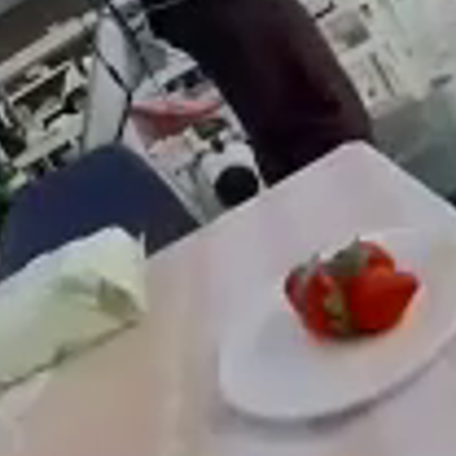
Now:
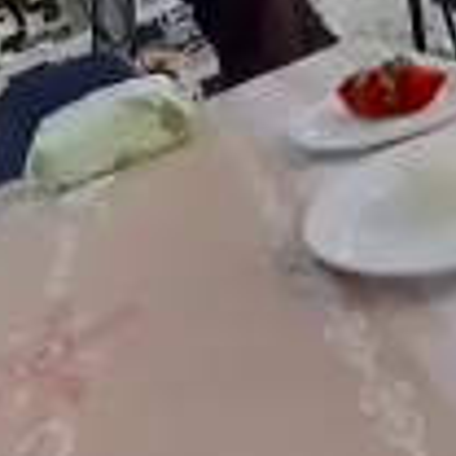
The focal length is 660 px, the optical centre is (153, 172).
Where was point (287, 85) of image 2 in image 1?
[262, 230]
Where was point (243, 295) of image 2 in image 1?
out of view
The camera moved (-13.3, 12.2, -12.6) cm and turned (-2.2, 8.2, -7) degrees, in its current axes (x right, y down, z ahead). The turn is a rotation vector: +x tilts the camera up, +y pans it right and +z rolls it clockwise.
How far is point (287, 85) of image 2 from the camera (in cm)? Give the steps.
In image 1: (262, 230)
Lens distortion: small
Corrected for the turn = (262, 230) rotated by (2.2, -8.2, 7) degrees = (160, 211)
Disparity in x = 160 - 287 = -127 px
Pixels from centre = 160 - 153 = 7 px
Depth = (focal length · move right - pixels from centre · move ahead) / disparity = (660 · (-13.3) - 7 · (-12.6)) / (-127) = (-8778 - (-88.2)) / (-127) = -8689.8 / (-127) = 68.4 cm
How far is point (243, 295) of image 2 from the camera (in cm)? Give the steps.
In image 1: out of view, so can't triangulate
Estimated depth ≈ 33.5 cm
